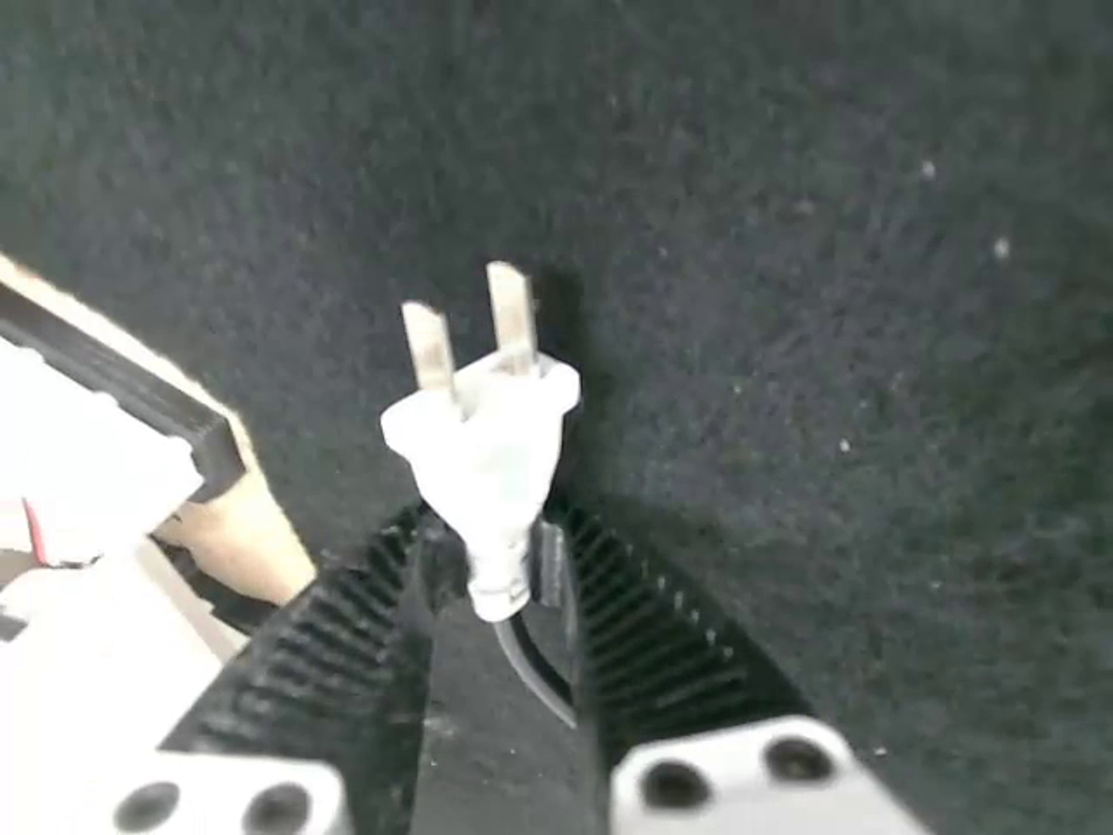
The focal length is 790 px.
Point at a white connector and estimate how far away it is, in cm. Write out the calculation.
Location: (477, 430)
Edges: (417, 482), (578, 396)
Apparent size = √((578 - 417)² + (482 - 396)²) = 183 px
Actual size ≈ 2.5 cm
Distance from the camera = focal length · actual size / apparent size = 790 · 2.5 / 183 = 10.8 cm
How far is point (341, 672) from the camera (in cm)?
9.0
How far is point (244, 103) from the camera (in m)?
0.10
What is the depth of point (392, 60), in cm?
9.4
